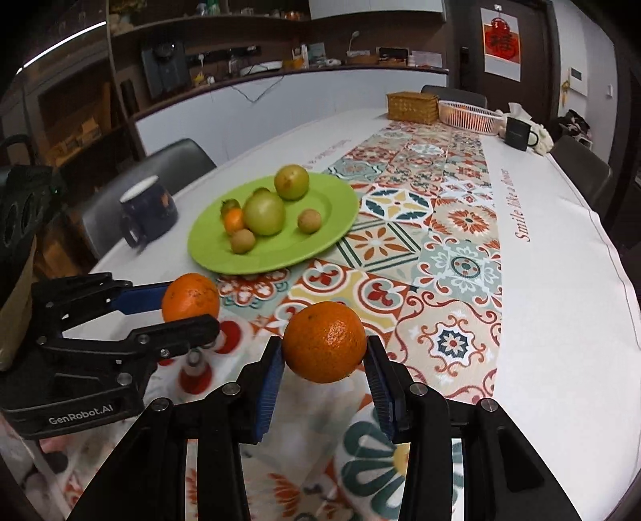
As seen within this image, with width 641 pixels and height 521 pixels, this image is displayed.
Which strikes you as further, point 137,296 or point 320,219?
point 320,219

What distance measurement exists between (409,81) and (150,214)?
6.094 feet

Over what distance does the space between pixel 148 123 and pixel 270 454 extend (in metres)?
1.095

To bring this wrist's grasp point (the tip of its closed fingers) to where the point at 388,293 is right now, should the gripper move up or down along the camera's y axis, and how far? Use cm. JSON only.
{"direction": "up", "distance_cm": 2.1}

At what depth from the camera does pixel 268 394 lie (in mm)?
84

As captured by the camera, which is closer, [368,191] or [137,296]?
[137,296]

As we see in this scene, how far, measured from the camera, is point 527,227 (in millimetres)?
256

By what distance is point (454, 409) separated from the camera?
2.68 inches

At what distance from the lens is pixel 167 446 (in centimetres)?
4.7

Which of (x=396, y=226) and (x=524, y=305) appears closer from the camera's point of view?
(x=524, y=305)

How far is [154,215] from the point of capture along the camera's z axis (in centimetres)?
31.1

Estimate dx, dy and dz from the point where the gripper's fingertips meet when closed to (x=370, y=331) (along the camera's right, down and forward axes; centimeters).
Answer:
(3.5, 0.7, 5.9)

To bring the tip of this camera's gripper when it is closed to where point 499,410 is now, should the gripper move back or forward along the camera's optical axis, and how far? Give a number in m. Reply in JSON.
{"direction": "back", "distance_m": 0.071}

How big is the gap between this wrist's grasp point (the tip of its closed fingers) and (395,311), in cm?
9.0

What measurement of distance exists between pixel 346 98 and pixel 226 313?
2.025 meters

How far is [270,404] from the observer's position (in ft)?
0.279

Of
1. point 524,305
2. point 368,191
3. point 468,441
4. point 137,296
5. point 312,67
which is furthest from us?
point 312,67

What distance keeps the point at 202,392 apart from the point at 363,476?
0.439 ft

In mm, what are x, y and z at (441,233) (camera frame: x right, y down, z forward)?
(136, -49, 260)

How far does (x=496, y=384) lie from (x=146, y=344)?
0.729ft

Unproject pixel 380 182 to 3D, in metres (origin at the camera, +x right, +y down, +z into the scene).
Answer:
(0.087, -0.146, 0.359)

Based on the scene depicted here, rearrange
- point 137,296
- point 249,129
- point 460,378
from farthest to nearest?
point 249,129, point 460,378, point 137,296

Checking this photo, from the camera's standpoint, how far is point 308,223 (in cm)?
26.3

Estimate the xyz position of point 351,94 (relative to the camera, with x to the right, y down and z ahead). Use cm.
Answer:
(21.8, -142.7, 155.3)

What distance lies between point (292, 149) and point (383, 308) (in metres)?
0.483

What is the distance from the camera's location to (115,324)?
22.0 centimetres

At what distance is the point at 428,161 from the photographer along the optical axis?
416 mm
